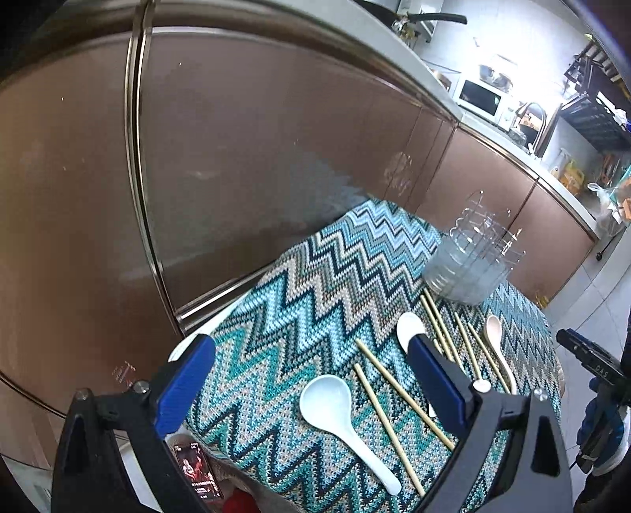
Operator: If I'm looking through this camera, how far away is point column 286, row 337? Answer in a sentence.
Robot: Seen from the camera, point column 286, row 337 lies at a depth of 24.3 centimeters.
Operator: Need depth of point column 134, row 148 from the camera. Tell me briefly.
Robot: The camera depth at point column 134, row 148 is 12.3 centimeters.
Operator: What's the z-distance of point column 277, row 321 from the camera? Answer in a sentence.
Robot: The camera sees point column 277, row 321 at a depth of 25.4 centimeters.
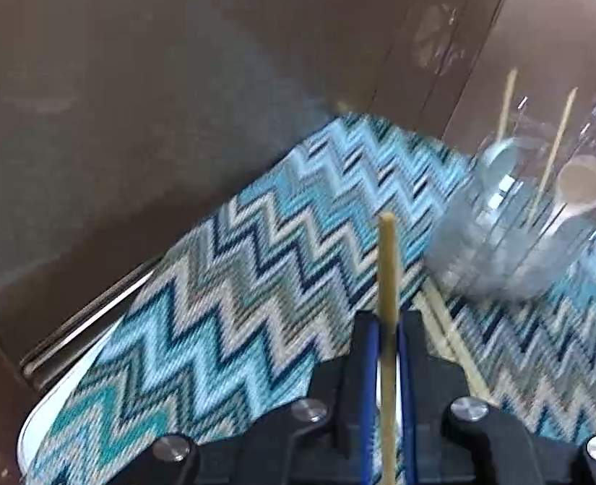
Operator: If I'm looking through this camera, how far away is point column 266, row 430? Answer in a sentence.
Robot: Seen from the camera, point column 266, row 430 lies at a depth of 7.5 centimeters.
Operator: Need depth of point column 501, row 238 from the camera. Tell me briefly.
Robot: The camera depth at point column 501, row 238 is 33.1 centimeters.
Operator: What's the z-distance of point column 22, row 128 from the camera? Answer in a sentence.
Robot: The camera sees point column 22, row 128 at a depth of 21.1 centimeters.
